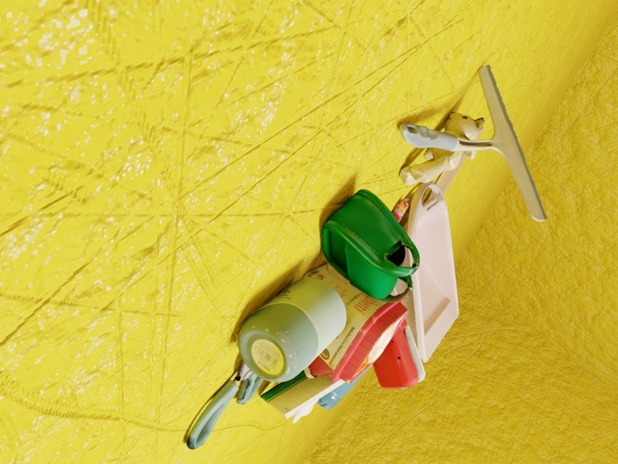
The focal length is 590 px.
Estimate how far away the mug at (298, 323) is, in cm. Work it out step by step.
Edge pixels: (246, 366), (338, 293)
Actual size ≈ 13.2 cm
Size in pixels = √((338 - 246)² + (366 - 293)²) = 117 px
Depth = focal length · actual size / size in pixels = 590 · 13.2 / 117 = 66.6 cm
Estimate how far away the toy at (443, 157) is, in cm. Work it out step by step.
Edge pixels: (470, 116), (408, 185)
Actual size ≈ 13.5 cm
Size in pixels = √((470 - 408)² + (185 - 116)²) = 93 px
Depth = focal length · actual size / size in pixels = 590 · 13.5 / 93 = 85.6 cm
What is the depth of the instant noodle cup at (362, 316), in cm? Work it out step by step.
Edge pixels: (332, 267), (332, 381)
Actual size ≈ 14.7 cm
Size in pixels = 381 - 267 = 114 px
Depth = focal length · actual size / size in pixels = 590 · 14.7 / 114 = 76.1 cm
